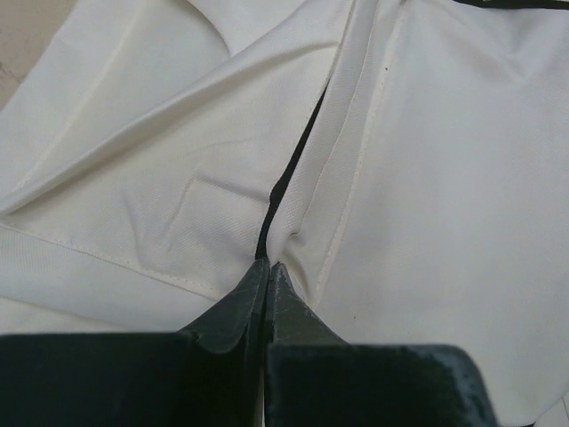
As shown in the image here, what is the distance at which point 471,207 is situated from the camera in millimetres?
206

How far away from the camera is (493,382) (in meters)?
0.18

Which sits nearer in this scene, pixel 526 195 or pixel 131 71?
pixel 526 195

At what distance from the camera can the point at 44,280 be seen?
18.3 cm

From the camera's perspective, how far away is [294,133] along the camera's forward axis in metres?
0.19

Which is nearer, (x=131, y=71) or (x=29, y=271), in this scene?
(x=29, y=271)

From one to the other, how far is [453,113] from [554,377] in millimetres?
162

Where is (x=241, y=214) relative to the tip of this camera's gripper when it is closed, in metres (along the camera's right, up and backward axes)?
(-0.018, 0.025, -0.037)

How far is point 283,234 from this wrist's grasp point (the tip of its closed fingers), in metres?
0.02

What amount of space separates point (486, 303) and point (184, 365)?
0.20m

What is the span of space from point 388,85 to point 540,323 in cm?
16.6

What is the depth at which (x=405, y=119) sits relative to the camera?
0.720 ft

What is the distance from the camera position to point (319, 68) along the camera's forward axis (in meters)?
0.20

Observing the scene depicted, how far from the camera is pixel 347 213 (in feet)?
0.65

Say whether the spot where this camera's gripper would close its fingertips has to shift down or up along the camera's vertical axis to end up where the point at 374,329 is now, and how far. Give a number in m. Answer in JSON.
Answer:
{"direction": "down", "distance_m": 0.036}

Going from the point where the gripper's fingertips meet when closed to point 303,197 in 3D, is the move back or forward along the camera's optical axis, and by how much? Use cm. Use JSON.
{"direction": "forward", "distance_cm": 2.4}

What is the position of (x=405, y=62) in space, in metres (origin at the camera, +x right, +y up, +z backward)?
(0.077, 0.102, -0.228)

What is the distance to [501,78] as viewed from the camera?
0.23m

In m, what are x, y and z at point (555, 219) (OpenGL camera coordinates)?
(0.162, -0.002, -0.210)

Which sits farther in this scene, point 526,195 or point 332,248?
point 526,195

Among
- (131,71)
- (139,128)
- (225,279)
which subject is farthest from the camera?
(131,71)

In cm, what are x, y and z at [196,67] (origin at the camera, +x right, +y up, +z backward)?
(-6.3, 10.0, -23.1)

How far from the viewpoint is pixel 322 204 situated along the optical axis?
7.47 inches

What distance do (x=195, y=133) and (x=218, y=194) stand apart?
41mm

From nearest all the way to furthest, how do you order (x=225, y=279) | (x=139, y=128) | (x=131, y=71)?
1. (x=225, y=279)
2. (x=139, y=128)
3. (x=131, y=71)

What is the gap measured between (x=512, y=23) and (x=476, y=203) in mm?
136
